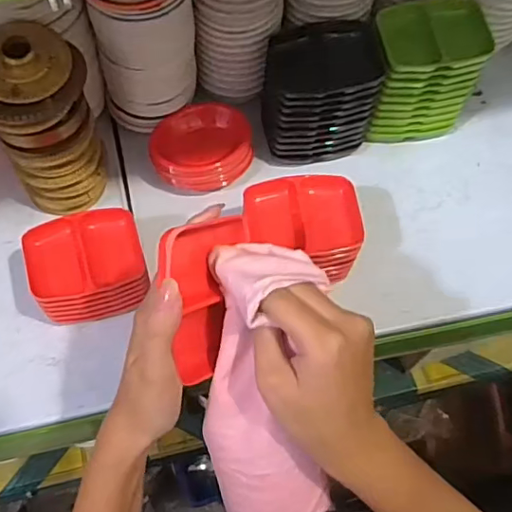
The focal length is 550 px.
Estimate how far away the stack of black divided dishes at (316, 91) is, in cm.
53.6
